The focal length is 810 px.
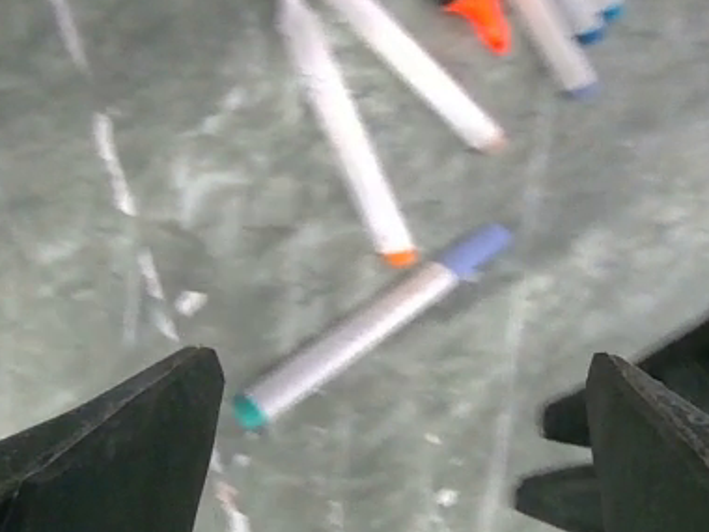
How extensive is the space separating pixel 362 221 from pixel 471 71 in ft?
0.232

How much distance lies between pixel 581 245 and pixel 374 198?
0.367 ft

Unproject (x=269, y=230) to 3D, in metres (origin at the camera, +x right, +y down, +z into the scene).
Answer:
(-0.027, -0.012, 0.273)

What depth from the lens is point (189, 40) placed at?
24.9 centimetres

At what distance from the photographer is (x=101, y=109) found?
0.789 feet

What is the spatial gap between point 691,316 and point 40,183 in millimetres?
306

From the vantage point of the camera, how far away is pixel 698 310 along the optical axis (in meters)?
0.396

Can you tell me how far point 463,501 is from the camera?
1.111ft

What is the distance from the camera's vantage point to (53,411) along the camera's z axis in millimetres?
249

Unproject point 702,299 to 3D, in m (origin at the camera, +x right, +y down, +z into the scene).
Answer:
(0.178, 0.017, 0.395)

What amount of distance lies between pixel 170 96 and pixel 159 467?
0.154 m

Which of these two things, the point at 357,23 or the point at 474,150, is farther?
the point at 474,150

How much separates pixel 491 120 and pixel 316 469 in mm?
147

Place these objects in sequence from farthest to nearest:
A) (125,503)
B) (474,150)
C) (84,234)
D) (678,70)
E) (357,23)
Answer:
(678,70) → (474,150) → (357,23) → (84,234) → (125,503)

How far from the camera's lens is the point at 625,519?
0.375 ft

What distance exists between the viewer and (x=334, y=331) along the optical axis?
29.2 centimetres

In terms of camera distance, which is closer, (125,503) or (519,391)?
(125,503)

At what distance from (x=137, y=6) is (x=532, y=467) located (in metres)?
0.247

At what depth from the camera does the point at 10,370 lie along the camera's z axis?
0.241m

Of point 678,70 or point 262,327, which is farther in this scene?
point 678,70

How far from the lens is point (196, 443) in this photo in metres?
0.138

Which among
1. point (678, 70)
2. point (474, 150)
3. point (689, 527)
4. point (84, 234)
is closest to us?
point (689, 527)

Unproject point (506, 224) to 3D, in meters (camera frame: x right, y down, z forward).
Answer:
(0.062, -0.017, 0.323)
